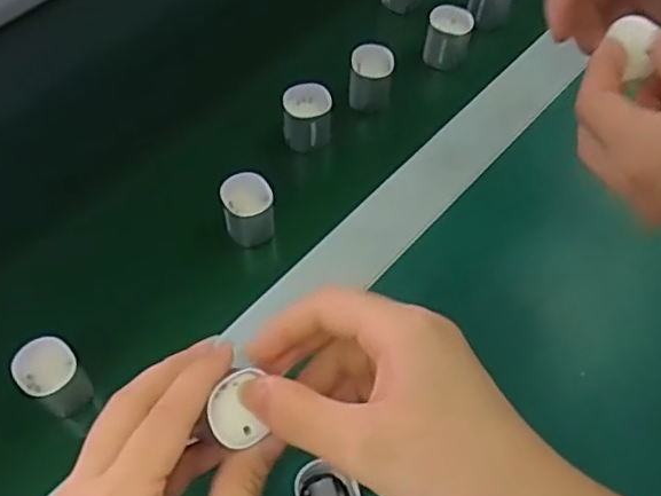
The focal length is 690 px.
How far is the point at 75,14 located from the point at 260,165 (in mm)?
253

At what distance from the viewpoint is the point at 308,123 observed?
0.437 metres

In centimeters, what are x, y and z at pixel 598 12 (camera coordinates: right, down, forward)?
(14.2, -12.5, 36.2)

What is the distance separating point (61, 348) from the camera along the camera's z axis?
34.2 centimetres

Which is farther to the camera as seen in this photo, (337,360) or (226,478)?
(337,360)

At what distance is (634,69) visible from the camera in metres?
0.303

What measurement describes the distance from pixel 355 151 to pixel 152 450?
0.309 meters

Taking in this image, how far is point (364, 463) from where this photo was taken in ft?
0.733

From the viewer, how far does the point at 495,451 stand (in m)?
0.226

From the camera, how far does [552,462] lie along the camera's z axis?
23.8cm

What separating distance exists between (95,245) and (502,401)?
33.3 centimetres

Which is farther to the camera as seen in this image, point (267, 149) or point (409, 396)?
point (267, 149)

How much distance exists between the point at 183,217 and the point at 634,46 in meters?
0.313

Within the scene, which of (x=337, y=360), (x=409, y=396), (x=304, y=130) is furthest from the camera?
(x=304, y=130)

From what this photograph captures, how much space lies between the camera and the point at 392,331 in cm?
23.7

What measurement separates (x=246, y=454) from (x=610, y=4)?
29.2 centimetres

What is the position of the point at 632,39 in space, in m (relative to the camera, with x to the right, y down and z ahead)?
(0.133, -0.092, 0.301)

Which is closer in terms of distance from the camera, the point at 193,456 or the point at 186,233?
the point at 193,456

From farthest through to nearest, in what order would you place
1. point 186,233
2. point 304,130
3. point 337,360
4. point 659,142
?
point 186,233
point 304,130
point 337,360
point 659,142

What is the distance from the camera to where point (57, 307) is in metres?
0.449

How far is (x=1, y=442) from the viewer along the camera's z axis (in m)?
0.394

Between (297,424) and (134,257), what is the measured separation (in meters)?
0.277

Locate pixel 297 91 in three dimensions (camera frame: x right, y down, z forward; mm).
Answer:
(-21, -101, 442)
